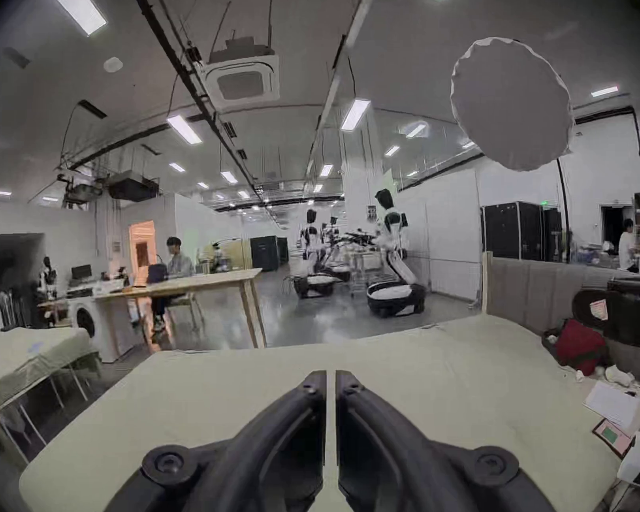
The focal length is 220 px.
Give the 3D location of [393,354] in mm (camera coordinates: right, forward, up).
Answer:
(313, 865, -418)

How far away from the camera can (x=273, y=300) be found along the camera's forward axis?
405.9 centimetres

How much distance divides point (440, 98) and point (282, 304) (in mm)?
6839

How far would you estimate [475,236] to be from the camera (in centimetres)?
237.5

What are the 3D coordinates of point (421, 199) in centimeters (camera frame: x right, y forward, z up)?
(159.3, 327.2, 92.0)

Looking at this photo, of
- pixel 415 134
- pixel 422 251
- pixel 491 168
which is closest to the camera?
pixel 422 251

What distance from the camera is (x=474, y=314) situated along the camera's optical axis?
7.047ft

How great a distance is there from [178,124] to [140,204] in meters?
4.297

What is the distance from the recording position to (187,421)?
0.492 metres

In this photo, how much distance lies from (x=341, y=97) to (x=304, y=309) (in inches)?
220.55

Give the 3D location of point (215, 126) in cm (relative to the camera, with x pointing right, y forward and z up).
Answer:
(-215.5, 383.8, 269.2)

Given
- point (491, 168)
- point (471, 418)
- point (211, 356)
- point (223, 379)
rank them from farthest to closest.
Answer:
1. point (491, 168)
2. point (211, 356)
3. point (223, 379)
4. point (471, 418)

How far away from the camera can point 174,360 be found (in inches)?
35.86

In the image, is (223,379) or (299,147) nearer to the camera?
(223,379)

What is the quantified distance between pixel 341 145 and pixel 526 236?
16.712 feet

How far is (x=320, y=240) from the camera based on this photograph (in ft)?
12.571

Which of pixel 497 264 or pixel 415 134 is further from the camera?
pixel 415 134

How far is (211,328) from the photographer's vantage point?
2729 millimetres

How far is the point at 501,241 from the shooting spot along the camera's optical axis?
10.734 ft

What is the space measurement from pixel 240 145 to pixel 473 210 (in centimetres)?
783.6

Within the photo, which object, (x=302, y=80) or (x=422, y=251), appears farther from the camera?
(x=302, y=80)

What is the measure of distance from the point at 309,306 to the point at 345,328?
1.148m

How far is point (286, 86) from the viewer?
4.588 m
